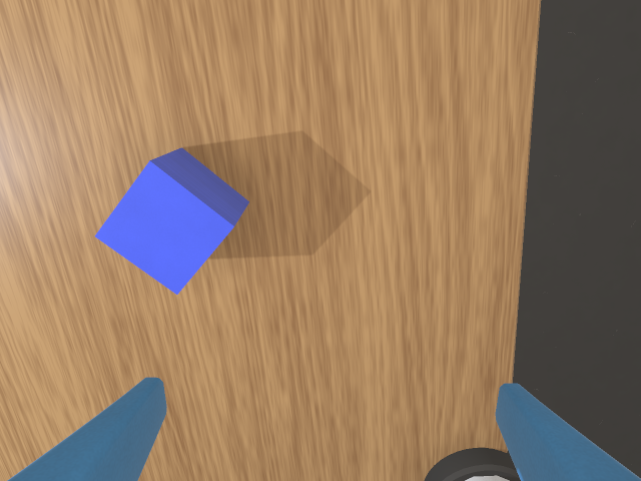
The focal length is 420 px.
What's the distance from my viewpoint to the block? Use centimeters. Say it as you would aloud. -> Twenty-three centimetres
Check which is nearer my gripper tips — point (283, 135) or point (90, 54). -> Point (283, 135)
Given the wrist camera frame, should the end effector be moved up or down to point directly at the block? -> Up
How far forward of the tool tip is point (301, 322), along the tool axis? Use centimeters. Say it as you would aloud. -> Seventeen centimetres
